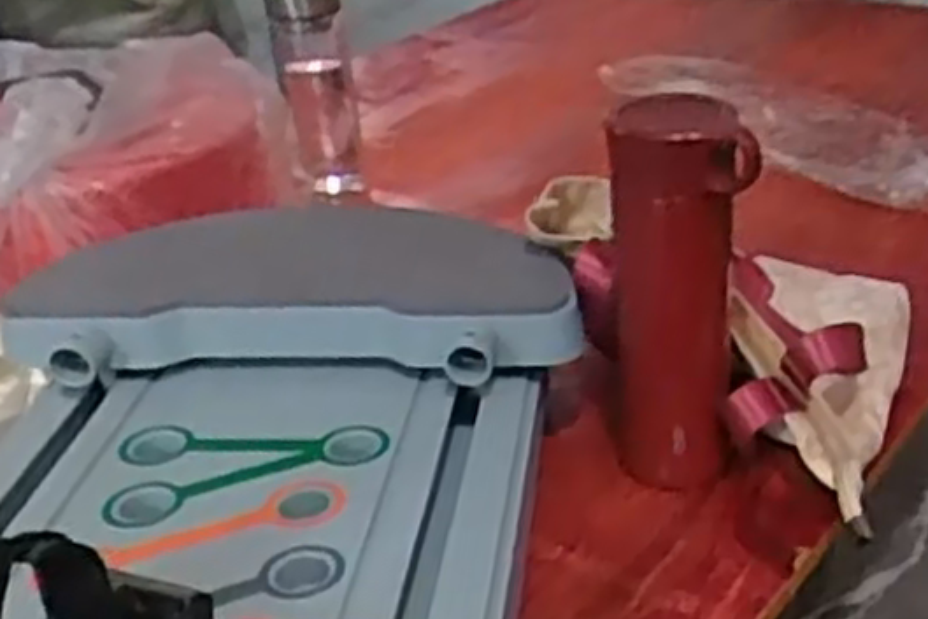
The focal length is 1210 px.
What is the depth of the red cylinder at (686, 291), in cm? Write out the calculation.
Edge pixels: (681, 93), (694, 487)
Physical span ≈ 21.8 cm
Span in the image = sqrt((694 - 681)^2 + (487 - 93)^2) = 394 px
Distance from the camera = focal length * physical span / span in the image = 1210 * 21.8 / 394 = 66.9 cm
